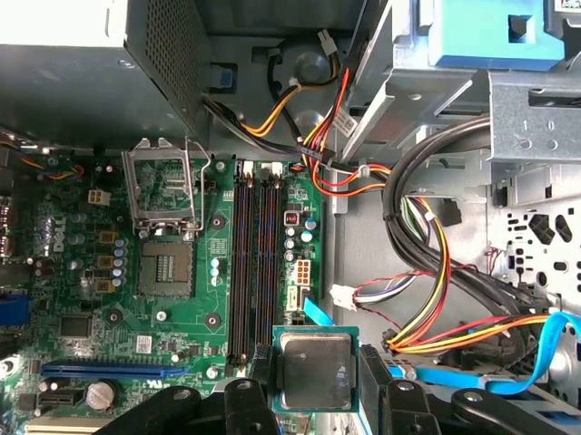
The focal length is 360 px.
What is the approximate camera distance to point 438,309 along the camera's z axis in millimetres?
209

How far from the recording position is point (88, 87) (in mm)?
176

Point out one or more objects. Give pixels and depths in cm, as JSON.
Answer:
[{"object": "square processor socket", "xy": [165, 270], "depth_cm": 27.0}, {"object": "small square cpu", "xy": [315, 370], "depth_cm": 15.5}, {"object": "big green motherboard", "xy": [210, 300], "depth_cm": 27.1}]

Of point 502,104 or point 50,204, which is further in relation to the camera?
point 50,204

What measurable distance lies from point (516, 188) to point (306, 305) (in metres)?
0.19

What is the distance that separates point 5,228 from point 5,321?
0.07 meters

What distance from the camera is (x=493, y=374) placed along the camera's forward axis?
213mm

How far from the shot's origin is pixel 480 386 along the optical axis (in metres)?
0.20

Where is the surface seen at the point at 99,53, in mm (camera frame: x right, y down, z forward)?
(-78, -69, 145)

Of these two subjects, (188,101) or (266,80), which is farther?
(266,80)

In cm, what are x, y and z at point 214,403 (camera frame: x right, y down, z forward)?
(-2.2, 5.3, 10.4)

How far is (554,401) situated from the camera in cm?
19.9

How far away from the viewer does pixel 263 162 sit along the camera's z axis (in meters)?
0.28

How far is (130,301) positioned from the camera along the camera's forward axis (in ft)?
0.89

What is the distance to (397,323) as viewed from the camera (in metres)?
0.29

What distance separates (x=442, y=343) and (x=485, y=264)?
11.4cm

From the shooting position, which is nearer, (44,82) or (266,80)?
(44,82)

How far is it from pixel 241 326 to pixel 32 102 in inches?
7.56
